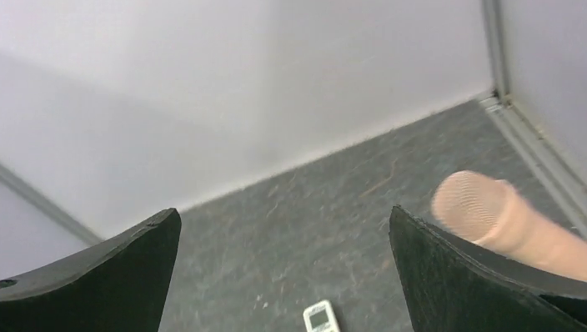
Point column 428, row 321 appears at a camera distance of 10.9 cm.
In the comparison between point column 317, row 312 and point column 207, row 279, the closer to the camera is point column 317, row 312.
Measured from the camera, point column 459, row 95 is 80.0 cm away.
